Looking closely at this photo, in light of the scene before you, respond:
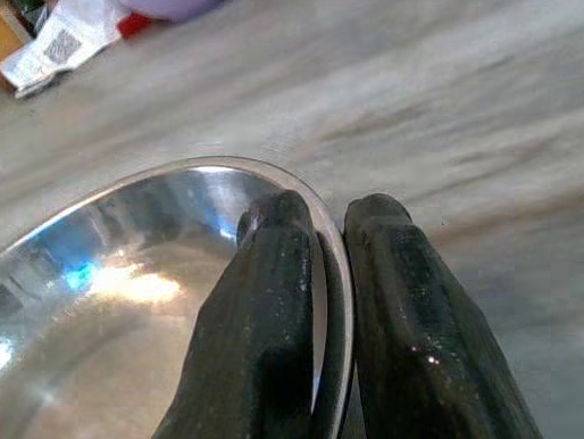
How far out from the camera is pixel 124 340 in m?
0.161

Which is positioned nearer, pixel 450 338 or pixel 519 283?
pixel 450 338

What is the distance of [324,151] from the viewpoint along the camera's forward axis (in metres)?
0.186

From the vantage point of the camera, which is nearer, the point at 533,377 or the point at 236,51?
the point at 533,377

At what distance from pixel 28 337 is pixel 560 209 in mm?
183

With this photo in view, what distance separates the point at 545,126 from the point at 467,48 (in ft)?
0.224

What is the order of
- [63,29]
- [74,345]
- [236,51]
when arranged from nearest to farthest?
1. [74,345]
2. [236,51]
3. [63,29]

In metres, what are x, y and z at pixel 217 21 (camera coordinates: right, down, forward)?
(-0.061, -0.163, 0.374)

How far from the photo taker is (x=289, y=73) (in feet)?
0.827

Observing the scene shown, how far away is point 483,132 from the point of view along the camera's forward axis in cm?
15.7

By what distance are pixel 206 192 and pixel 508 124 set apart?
10.6cm

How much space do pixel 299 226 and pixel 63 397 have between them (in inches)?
4.67

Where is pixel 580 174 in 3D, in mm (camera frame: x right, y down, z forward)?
(82, -13, 129)

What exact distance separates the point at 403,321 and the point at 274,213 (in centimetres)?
4.0

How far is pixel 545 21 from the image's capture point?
0.189 m

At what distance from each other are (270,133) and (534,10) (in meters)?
0.128

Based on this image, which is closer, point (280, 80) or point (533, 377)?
point (533, 377)

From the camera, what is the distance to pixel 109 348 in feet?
0.529

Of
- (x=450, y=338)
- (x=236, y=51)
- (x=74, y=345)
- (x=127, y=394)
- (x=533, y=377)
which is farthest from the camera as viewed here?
(x=236, y=51)

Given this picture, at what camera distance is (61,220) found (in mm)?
175

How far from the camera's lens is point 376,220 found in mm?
90

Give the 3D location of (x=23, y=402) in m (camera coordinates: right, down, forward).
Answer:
(-0.091, 0.062, 0.160)

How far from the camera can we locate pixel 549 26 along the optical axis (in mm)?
185
